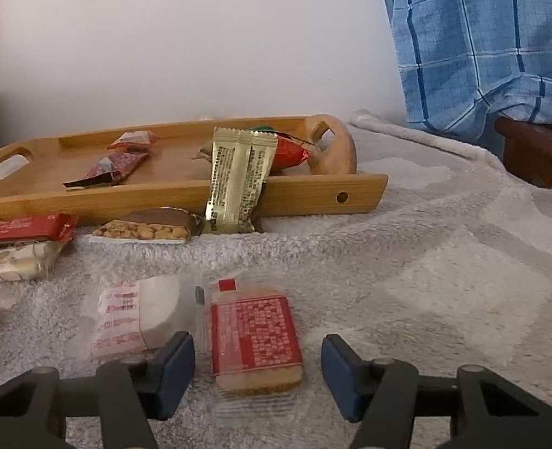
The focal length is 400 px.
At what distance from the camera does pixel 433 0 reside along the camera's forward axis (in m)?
0.526

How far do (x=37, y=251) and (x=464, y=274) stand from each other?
9.86 inches

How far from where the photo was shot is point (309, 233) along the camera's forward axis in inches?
9.47

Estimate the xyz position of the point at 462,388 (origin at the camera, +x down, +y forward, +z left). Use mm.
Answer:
(35, 76, -41)

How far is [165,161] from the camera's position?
38.0cm

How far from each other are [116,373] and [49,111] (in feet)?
2.605

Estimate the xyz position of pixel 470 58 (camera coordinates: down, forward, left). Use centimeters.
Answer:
(-27.1, 57.2, -31.9)

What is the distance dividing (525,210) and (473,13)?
41.6 centimetres

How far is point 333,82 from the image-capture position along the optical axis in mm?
697

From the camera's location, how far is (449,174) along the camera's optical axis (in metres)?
0.361

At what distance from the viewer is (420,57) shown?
0.583 metres

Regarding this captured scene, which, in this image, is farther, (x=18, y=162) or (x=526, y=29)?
(x=526, y=29)

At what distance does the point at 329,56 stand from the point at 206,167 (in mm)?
440

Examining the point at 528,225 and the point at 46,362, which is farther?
the point at 528,225

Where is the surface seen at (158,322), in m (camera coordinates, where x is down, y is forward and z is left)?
(0.041, 0.163, 0.050)

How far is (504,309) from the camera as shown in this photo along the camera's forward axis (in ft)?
0.605

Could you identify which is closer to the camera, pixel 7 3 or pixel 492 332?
pixel 492 332

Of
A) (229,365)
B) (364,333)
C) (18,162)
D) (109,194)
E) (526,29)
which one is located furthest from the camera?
(526,29)

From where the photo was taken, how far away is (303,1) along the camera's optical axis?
25.12 inches

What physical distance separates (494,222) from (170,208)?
22.5 centimetres

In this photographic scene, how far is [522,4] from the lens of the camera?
0.447 metres

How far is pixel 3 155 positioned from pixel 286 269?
34.5cm

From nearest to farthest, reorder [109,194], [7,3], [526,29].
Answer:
1. [109,194]
2. [526,29]
3. [7,3]
